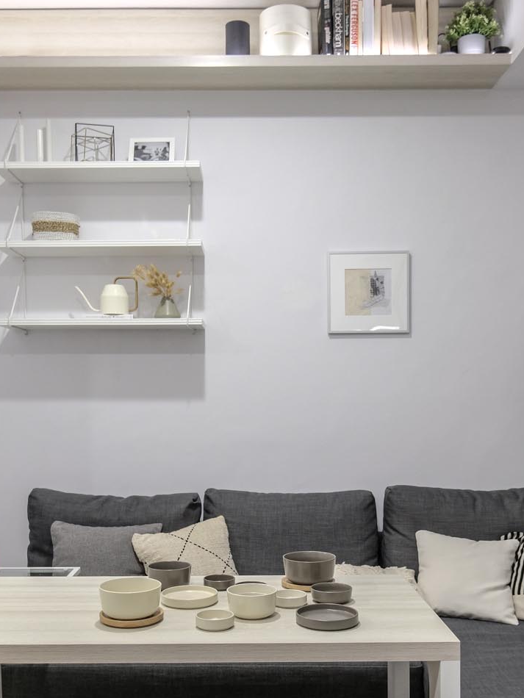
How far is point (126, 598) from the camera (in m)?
1.614
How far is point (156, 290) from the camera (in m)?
3.197
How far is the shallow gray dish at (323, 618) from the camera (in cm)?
164.9
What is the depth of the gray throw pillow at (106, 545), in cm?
290.8
